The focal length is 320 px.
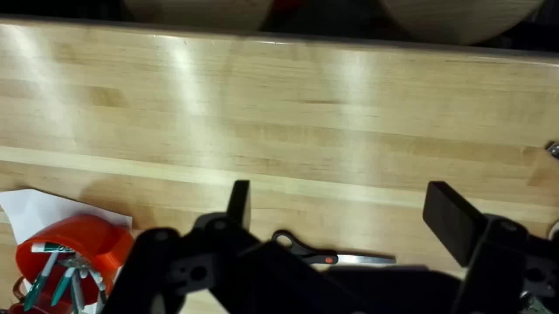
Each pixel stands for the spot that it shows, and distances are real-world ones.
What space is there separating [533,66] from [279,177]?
307 millimetres

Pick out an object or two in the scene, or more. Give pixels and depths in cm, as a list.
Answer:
- red bowl (94, 236): 49.6 cm

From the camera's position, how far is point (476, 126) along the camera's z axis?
370 millimetres

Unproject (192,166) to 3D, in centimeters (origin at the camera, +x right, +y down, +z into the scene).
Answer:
(-12.1, 1.2, 44.5)

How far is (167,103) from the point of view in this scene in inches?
15.90

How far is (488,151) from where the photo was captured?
0.383m

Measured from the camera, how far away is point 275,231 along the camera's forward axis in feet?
1.575

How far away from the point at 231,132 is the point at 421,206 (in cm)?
27.1

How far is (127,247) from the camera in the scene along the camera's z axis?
506 mm

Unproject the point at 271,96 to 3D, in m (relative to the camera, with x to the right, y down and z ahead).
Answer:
(-0.010, -0.073, 0.382)

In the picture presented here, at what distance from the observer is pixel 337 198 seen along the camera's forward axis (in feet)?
1.443

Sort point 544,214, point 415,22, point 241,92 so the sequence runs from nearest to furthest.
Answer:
point 241,92 < point 544,214 < point 415,22

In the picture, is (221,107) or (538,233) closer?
(221,107)

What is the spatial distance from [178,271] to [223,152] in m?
0.327

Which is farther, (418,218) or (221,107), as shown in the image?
(418,218)

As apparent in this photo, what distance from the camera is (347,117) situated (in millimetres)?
383

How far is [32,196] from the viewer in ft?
1.706

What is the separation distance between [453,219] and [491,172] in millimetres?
321
